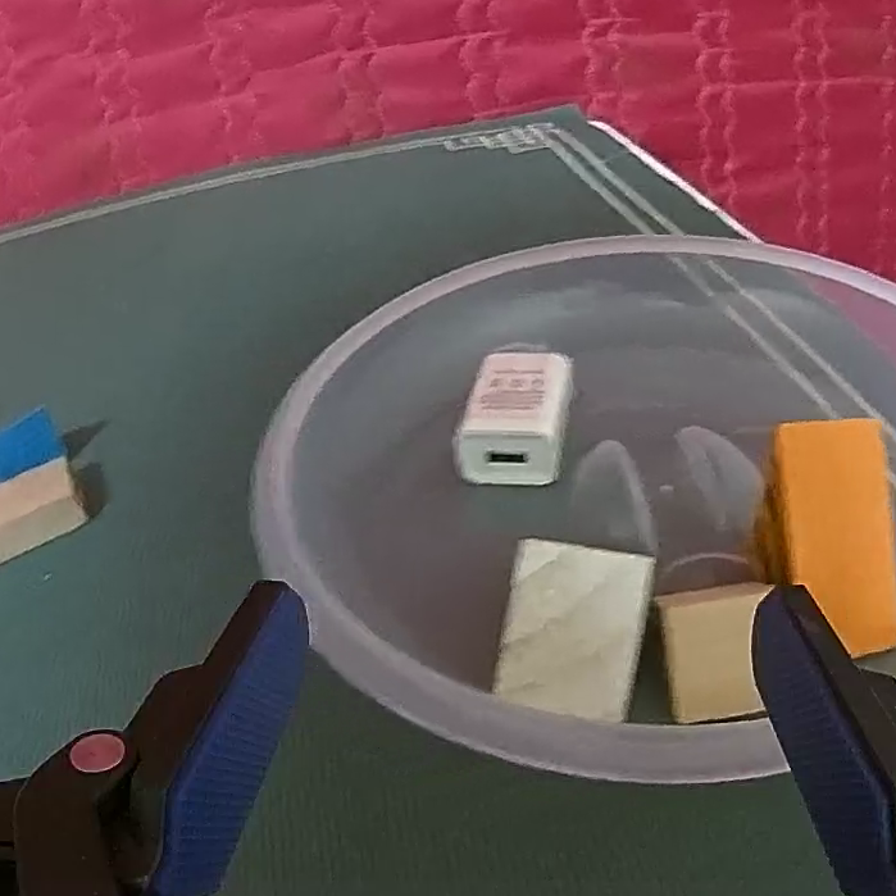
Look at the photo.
Operator: For a two-finger grasp, how wide is the white charger near (512, 433)? Roughly is fine.
Robot: 30 mm
Operator: Camera distance of the brown block near (21, 514)? Roughly is fine.
Robot: 225 mm
Operator: Quick one: depth of the white charger near (512, 433)? Roughly is fine.
Robot: 233 mm
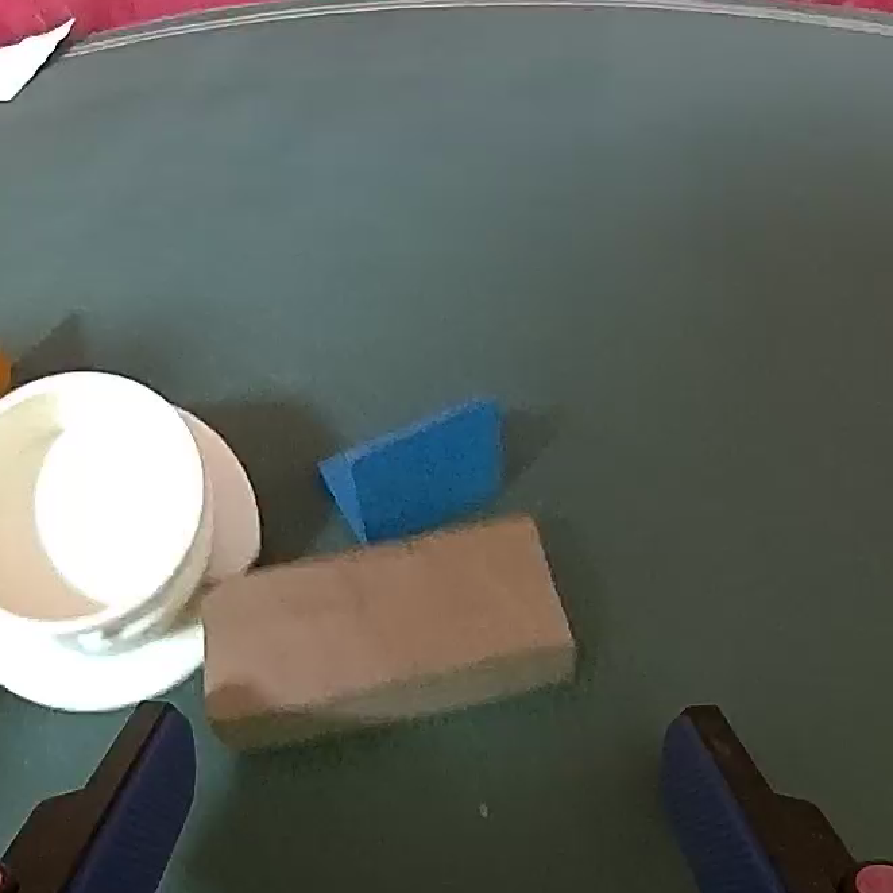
Operator: For a two-finger grasp, how wide is the brown block near (447, 619)? Roughly is fine.
Robot: 30 mm
Operator: Camera distance of the brown block near (447, 619)? Roughly is fine.
Robot: 133 mm
